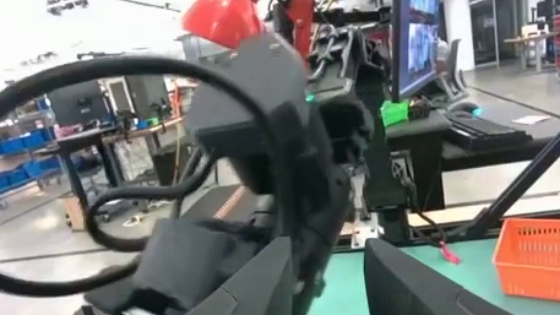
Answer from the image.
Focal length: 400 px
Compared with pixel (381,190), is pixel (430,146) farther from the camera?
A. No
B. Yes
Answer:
B
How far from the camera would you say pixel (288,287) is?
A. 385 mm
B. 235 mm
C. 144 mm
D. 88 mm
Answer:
D
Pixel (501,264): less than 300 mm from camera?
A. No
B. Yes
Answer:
A
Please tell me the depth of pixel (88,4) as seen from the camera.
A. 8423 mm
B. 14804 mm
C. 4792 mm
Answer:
C
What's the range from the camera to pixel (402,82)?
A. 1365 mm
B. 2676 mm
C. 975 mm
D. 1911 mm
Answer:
C
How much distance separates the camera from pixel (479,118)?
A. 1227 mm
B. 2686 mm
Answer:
A
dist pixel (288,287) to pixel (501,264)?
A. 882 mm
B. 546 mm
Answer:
B
